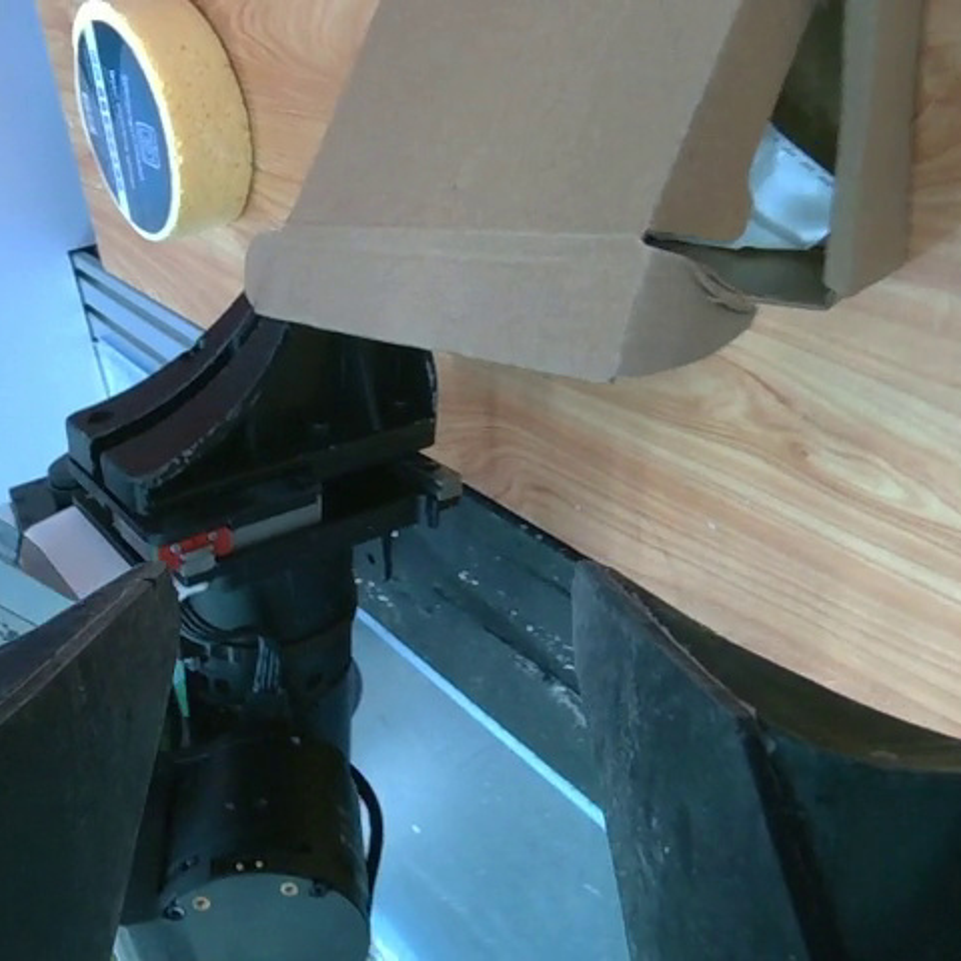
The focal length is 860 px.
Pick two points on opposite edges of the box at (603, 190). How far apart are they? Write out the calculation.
Real span ≈ 14.0 cm
Opposite edges: (305, 190), (907, 190)
Span in pixels = 907 - 305 = 602 px
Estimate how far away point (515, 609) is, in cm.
35.7
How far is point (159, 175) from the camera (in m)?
0.385
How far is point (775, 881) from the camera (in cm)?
6.7
